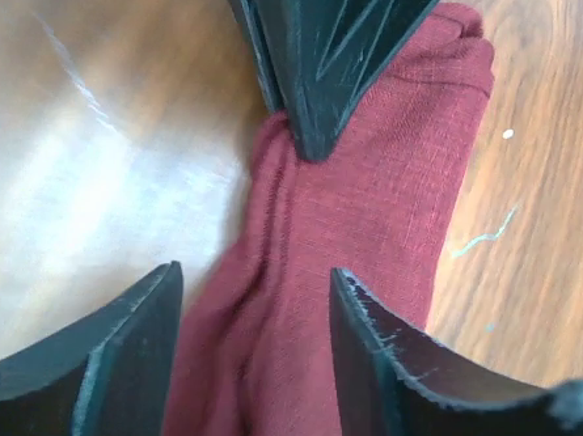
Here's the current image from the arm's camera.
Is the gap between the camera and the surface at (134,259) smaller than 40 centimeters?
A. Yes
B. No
A

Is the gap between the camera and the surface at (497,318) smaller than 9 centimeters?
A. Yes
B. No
B

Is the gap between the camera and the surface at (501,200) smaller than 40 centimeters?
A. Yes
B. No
A

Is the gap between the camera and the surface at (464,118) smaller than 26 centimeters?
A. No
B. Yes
B

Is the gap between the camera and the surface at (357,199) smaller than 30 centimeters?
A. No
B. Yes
B

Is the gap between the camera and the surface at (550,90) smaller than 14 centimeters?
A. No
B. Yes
A

